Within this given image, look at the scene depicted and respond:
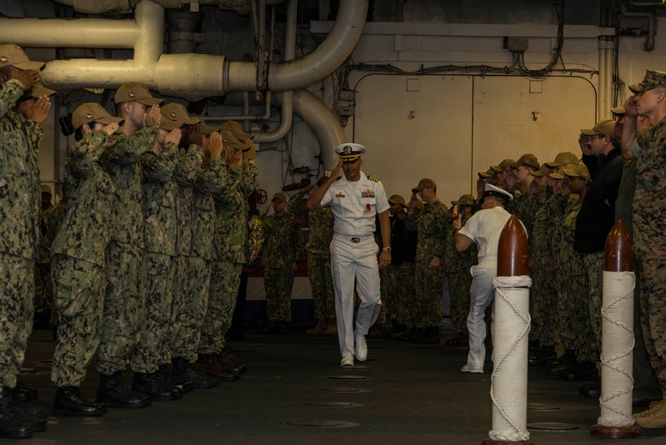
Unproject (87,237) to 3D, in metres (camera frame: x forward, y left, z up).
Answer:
(5.15, 1.23, -0.08)

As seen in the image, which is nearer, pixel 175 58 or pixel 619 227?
pixel 619 227

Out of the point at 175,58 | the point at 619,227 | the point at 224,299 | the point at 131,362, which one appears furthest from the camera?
the point at 175,58

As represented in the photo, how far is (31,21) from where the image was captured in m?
12.6

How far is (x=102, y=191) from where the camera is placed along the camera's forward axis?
5273 millimetres

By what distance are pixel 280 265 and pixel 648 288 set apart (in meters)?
8.29

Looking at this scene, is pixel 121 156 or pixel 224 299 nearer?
pixel 121 156

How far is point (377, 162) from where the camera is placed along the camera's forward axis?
1433cm

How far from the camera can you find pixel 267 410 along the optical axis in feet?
18.3

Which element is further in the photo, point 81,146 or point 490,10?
point 490,10

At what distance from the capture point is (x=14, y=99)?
14.8 feet

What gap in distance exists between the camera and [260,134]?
13.9m

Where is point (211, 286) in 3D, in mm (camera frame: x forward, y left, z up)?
(7224, 858, -455)

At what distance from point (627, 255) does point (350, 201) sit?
3.83 meters

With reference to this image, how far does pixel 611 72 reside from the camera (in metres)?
14.2

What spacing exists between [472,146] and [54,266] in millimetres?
9792

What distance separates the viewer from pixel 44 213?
11.4 m

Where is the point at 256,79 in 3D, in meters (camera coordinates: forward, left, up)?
(12.83, 0.96, 1.79)

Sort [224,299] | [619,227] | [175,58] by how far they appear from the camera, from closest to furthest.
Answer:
1. [619,227]
2. [224,299]
3. [175,58]

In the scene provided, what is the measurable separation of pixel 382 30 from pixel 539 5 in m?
2.25

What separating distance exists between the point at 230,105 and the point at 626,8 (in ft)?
18.7

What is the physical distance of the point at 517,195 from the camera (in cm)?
980

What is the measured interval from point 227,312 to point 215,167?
1119 mm
